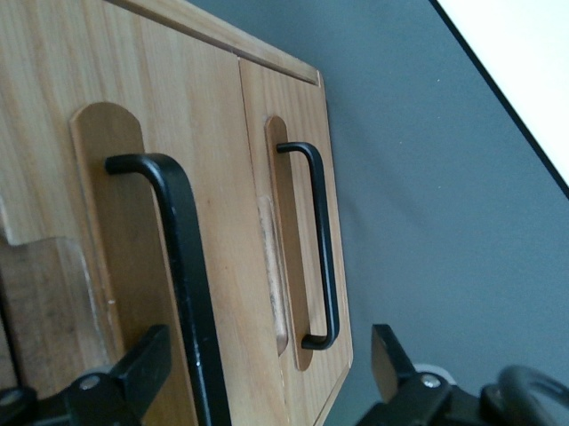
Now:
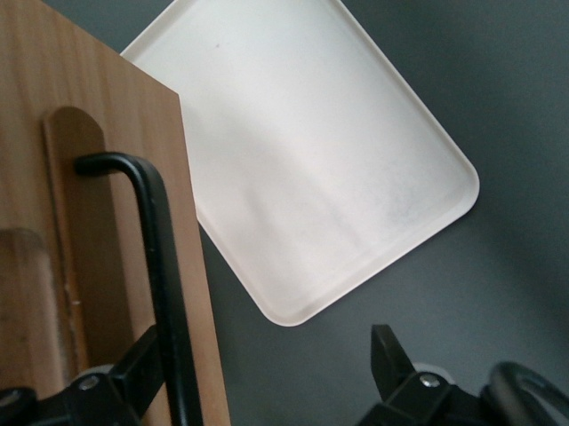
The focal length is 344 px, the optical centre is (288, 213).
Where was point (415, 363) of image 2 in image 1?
on the gripper
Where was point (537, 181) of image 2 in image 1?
out of view
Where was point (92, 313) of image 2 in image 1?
moved
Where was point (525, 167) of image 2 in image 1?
out of view
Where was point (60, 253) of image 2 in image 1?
moved
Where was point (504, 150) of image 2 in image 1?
out of view
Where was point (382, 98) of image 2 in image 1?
out of view
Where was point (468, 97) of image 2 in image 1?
out of view
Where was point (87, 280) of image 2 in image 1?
moved
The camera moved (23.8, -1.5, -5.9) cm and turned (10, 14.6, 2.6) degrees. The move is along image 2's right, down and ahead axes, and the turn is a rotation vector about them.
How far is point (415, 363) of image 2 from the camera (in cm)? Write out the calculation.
In image 1: it moves with the camera, so can't triangulate
Estimated depth ≈ 36.7 cm
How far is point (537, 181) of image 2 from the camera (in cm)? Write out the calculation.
In image 1: out of view, so can't triangulate
Estimated depth ≈ 33.3 cm
